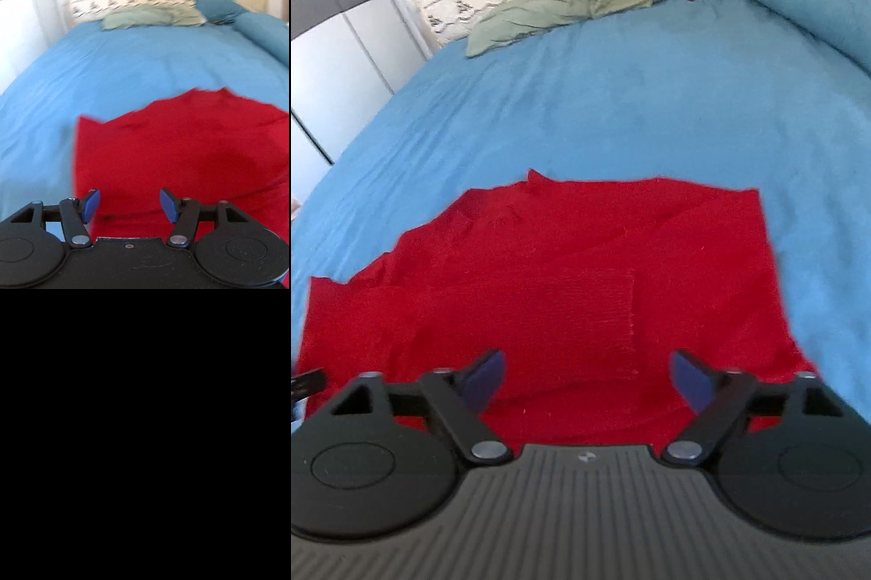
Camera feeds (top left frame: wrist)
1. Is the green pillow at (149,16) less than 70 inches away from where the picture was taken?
Yes.
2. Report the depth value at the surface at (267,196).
Around 6.6 inches.
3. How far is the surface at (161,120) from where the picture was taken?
Around 10.5 inches.
